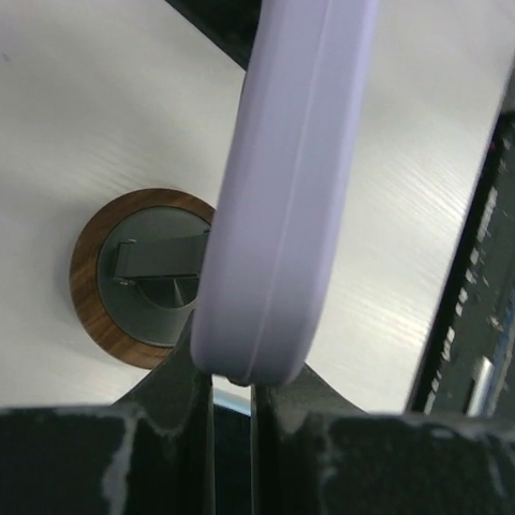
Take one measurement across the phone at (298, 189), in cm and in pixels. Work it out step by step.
Real span ≈ 1.8 cm
Edges: (224, 175), (344, 199)
Span in pixels = √((344 - 224)² + (199 - 175)²) = 122 px
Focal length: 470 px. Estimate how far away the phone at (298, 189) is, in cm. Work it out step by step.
Depth = focal length · real span / span in pixels = 470 · 1.8 / 122 = 6.9 cm
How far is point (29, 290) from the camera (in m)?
0.225
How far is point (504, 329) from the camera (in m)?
0.387
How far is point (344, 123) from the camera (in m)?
0.067
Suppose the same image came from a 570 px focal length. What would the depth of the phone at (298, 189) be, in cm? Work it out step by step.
Depth = focal length · real span / span in pixels = 570 · 1.8 / 122 = 8.4 cm
